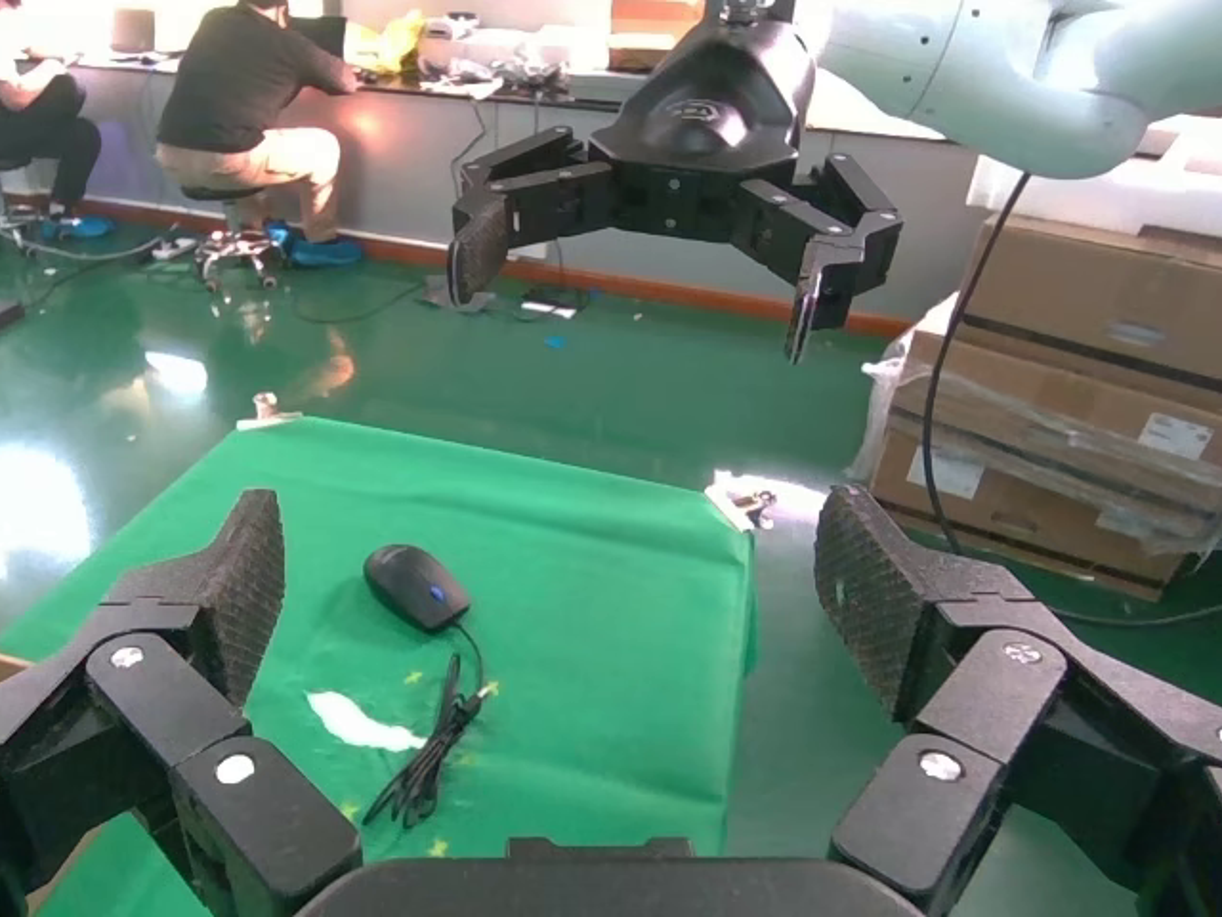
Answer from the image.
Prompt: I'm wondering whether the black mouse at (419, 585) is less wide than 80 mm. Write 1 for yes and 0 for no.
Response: 1

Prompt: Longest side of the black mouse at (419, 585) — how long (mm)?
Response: I'd say 98 mm.

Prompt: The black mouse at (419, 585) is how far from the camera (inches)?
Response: That's 28.3 in.

